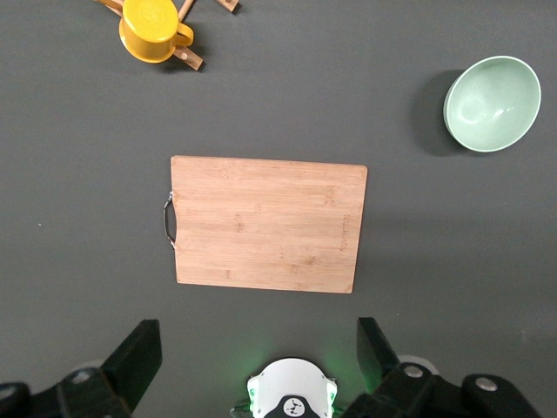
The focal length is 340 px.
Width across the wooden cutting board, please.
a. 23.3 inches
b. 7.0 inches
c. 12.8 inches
c.
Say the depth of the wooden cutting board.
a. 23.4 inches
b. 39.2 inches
a.
